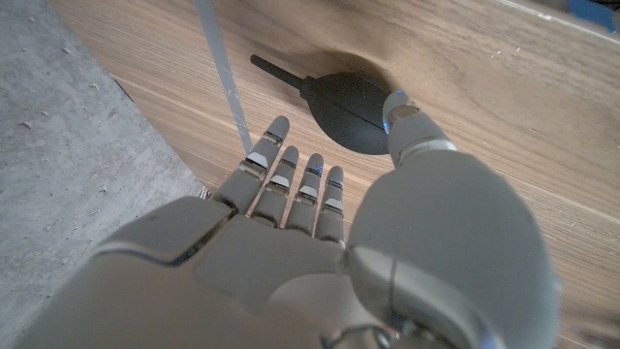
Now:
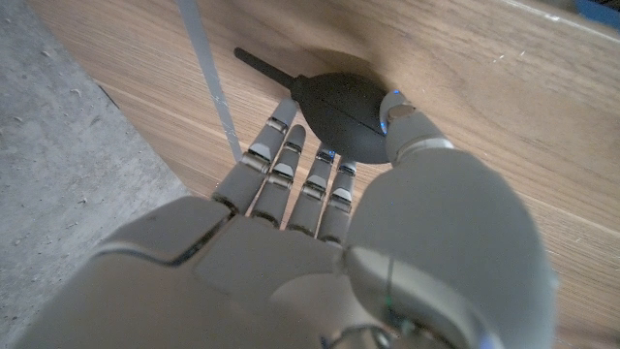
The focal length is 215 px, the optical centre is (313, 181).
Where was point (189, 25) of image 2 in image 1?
[204, 23]
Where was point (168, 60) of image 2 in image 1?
[182, 55]
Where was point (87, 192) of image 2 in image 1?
[107, 182]
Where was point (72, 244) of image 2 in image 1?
[95, 230]
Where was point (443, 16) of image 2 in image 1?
[444, 15]
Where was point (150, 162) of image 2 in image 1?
[162, 153]
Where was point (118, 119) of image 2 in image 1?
[132, 112]
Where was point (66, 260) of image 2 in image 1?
[90, 245]
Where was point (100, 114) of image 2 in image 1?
[116, 108]
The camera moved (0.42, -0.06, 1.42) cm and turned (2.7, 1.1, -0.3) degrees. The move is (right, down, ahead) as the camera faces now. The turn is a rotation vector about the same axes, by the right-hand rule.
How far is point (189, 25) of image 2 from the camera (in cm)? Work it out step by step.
Same point in image 1: (204, 23)
Lens distortion: small, but non-square pixels can throw off triangulation
Estimated depth ≈ 17.4 cm
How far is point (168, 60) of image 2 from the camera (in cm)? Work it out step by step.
Same point in image 1: (182, 55)
Lens distortion: small, but non-square pixels can throw off triangulation
Estimated depth ≈ 21.6 cm
